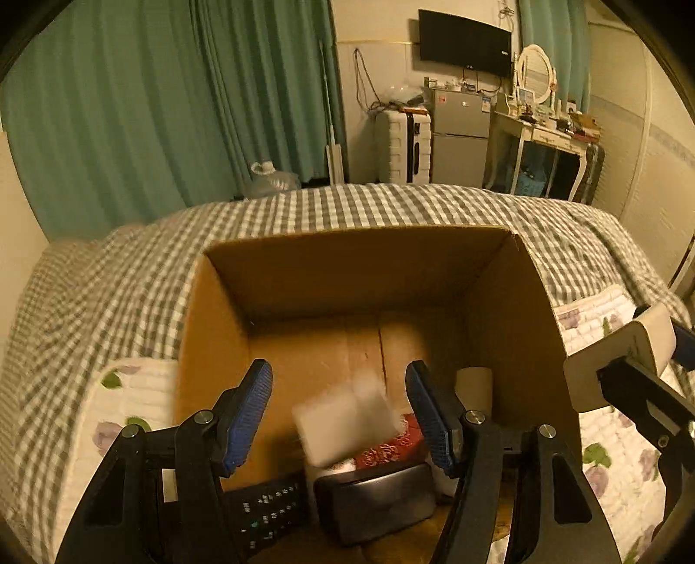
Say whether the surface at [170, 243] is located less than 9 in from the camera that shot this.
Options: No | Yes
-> No
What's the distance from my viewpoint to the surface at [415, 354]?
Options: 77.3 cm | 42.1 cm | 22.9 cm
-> 22.9 cm
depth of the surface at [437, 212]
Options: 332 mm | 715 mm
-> 332 mm
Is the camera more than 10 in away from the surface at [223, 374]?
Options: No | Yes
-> No
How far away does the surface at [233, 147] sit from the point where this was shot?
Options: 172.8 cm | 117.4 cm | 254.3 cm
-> 172.8 cm
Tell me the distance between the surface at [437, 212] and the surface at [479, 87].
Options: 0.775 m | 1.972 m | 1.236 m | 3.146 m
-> 1.972 m
